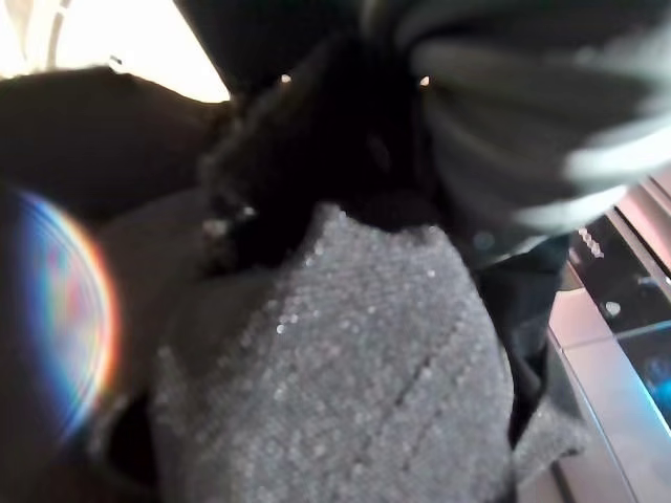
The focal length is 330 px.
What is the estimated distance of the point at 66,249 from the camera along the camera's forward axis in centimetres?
8.4

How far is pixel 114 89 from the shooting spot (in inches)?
3.74

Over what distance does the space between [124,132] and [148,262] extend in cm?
5.3

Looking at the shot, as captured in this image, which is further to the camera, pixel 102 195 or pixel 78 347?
pixel 102 195

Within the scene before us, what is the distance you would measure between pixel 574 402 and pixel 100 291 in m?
0.130

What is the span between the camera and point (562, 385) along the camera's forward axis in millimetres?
92

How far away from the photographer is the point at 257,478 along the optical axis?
0.144 feet

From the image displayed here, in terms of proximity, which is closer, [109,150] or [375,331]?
[375,331]

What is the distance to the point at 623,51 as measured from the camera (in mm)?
39

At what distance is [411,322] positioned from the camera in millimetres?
56

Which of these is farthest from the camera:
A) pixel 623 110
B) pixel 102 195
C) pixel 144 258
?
pixel 102 195

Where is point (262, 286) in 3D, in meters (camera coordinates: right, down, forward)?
(-0.012, 0.002, 0.049)

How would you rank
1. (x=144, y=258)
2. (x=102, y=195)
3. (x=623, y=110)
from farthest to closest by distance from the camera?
(x=102, y=195)
(x=144, y=258)
(x=623, y=110)

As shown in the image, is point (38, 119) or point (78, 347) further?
point (38, 119)

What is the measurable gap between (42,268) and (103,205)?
22 millimetres

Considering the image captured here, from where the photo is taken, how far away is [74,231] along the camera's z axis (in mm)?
87

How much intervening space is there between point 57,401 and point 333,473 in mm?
59

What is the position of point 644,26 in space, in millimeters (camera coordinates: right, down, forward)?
(36, -29, 38)

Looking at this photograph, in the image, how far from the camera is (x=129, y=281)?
0.068m

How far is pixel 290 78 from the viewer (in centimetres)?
6.3

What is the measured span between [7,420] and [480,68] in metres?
0.106

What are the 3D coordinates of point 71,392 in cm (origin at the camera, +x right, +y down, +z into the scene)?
(-5.5, 2.5, 6.7)

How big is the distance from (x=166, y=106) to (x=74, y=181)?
0.034 metres
